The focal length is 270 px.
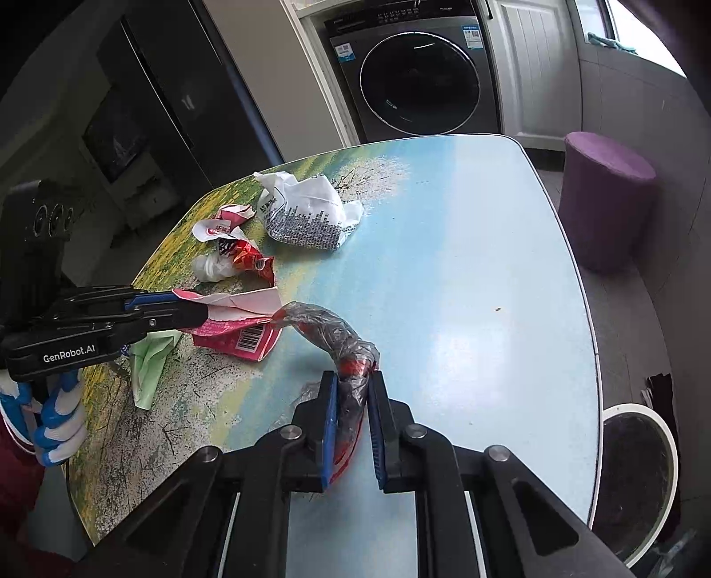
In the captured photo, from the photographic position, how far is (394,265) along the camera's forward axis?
183 millimetres

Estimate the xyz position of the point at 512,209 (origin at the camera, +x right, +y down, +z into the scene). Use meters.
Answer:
(0.129, -0.080, 0.180)

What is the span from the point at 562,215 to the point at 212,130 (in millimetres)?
1600

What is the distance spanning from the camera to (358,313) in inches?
6.64

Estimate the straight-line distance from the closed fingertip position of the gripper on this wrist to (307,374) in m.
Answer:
0.037

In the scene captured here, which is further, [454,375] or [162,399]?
[162,399]

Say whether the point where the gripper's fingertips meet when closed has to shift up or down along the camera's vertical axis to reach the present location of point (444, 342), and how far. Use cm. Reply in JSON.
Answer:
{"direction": "up", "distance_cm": 1.9}

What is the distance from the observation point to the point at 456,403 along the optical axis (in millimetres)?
118

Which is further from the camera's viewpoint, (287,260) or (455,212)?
(287,260)

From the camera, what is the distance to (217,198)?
1.422 feet

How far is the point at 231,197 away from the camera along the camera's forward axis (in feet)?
1.316

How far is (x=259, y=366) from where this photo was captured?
6.64 inches

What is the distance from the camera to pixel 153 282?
1.063 ft

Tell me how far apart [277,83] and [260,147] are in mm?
357

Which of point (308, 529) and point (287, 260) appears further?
point (287, 260)

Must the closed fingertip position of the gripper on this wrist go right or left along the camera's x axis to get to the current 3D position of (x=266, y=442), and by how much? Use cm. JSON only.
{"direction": "left", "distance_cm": 2.7}

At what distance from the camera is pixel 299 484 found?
0.065 metres

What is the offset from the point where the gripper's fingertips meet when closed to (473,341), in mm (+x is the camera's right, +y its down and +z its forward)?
(63, -20, 4)

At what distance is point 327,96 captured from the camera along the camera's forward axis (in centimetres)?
87.9

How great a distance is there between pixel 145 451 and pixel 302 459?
7.33 inches

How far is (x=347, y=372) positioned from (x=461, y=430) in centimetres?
5.9

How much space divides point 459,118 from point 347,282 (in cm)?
110.8

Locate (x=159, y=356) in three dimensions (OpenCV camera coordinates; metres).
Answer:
(-0.163, 0.040, 0.189)

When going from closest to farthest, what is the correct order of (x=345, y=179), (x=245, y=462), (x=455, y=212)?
(x=245, y=462) → (x=455, y=212) → (x=345, y=179)

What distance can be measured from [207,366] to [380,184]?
232 mm

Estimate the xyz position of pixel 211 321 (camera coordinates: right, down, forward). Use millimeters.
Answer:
(-91, 8, 161)

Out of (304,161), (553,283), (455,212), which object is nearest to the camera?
(553,283)
